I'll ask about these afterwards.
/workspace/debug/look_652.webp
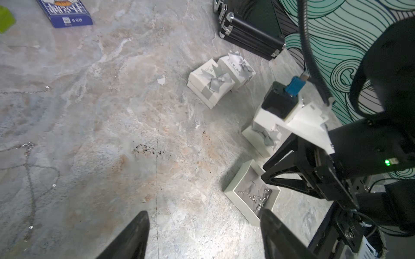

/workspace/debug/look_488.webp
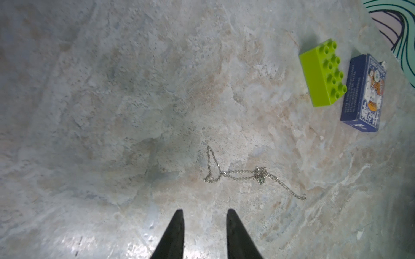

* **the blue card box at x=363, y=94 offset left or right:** 21.5 centimetres to the right
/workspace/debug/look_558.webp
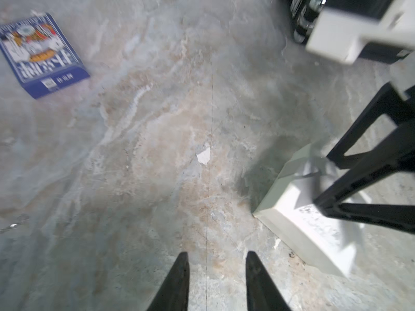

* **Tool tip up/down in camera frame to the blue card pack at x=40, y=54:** up
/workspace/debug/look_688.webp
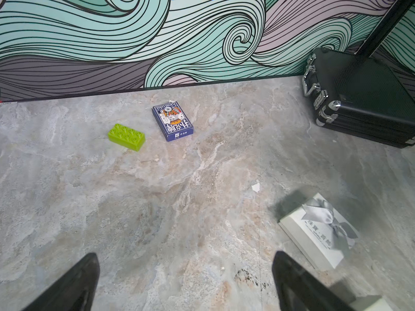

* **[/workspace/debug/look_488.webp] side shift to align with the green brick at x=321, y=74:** 13.1 centimetres to the right
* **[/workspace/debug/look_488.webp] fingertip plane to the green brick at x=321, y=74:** 11.1 centimetres
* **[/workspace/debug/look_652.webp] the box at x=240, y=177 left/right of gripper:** right
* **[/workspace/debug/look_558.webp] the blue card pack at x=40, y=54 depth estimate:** 18.5 centimetres
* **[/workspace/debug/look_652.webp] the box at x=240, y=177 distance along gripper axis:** 12.9 centimetres
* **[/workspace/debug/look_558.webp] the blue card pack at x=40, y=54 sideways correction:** 18.7 centimetres to the left
